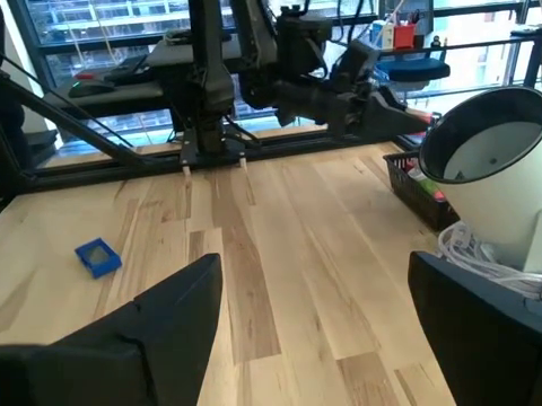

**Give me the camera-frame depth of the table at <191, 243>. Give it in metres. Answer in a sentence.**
The distance from the camera to the table at <191, 243> is 0.490 m.

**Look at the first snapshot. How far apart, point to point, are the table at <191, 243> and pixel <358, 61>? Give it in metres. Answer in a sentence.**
Between the table at <191, 243> and pixel <358, 61>, the distance is 0.317 m.

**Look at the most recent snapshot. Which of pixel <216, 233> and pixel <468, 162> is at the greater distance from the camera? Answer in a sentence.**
Between pixel <216, 233> and pixel <468, 162>, the greater distance from the camera belongs to pixel <216, 233>.

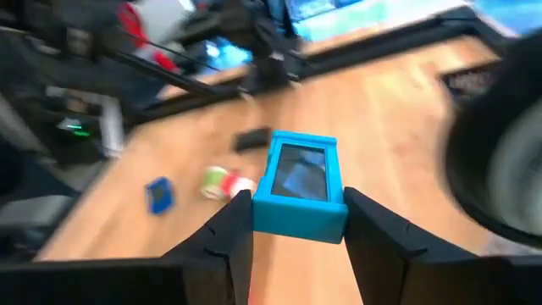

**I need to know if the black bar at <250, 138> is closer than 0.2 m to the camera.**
No.

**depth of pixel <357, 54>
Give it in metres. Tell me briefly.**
Pixel <357, 54> lies at roughly 0.516 m from the camera.

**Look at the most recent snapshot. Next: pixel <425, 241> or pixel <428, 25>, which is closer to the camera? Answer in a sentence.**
Between pixel <425, 241> and pixel <428, 25>, the lens is nearest to pixel <425, 241>.

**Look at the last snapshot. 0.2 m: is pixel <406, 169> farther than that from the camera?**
Yes.

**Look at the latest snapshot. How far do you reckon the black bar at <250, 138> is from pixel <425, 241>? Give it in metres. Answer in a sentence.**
The 3D distance between the black bar at <250, 138> and pixel <425, 241> comes to 0.382 m.

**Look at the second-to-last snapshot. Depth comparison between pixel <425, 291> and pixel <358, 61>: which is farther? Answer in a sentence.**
Given pixel <425, 291> and pixel <358, 61>, the farther one from the lens is pixel <358, 61>.

